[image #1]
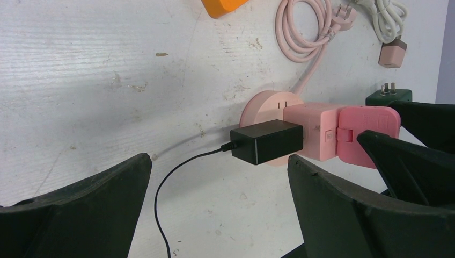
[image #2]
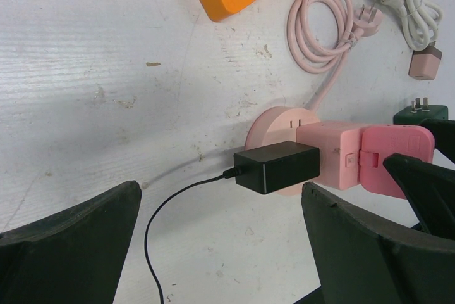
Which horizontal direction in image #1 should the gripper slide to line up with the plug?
right
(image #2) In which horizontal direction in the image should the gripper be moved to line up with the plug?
right
